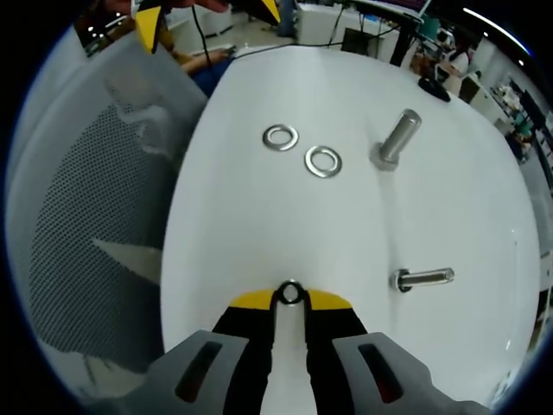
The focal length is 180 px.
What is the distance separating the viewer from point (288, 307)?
0.391ft

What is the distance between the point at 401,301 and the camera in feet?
0.38

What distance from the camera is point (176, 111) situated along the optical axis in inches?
7.12

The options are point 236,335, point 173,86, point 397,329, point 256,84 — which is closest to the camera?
point 236,335

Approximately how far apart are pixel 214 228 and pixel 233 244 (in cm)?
2.1

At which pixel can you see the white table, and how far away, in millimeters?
(243, 225), 142 millimeters

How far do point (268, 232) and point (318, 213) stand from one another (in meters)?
0.04

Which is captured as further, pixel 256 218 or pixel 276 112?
pixel 276 112

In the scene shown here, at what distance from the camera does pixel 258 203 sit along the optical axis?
0.15 m

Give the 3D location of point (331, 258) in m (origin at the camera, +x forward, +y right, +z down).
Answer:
(0.133, 0.037, 0.035)

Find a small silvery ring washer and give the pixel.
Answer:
(291,295)

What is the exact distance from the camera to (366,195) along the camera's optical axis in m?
0.15

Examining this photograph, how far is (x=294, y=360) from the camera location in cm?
10.3

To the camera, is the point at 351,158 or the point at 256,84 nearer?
the point at 351,158

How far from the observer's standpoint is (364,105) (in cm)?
20.4

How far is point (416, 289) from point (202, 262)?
0.18 metres

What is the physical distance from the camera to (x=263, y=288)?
0.12 meters

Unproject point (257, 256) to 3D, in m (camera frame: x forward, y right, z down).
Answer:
(0.133, -0.019, 0.034)

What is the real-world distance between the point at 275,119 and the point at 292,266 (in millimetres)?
155
